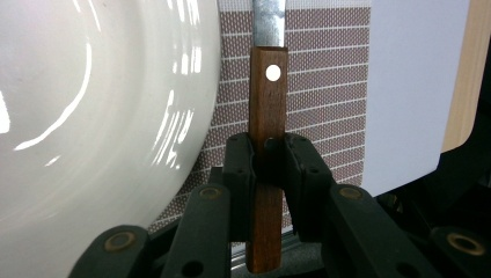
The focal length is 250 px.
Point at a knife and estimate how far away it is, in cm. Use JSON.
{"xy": [270, 51], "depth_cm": 8.2}
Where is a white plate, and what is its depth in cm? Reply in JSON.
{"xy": [109, 61], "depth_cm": 10.6}
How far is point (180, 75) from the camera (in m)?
0.10
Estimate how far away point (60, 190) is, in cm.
10.4
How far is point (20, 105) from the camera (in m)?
0.10
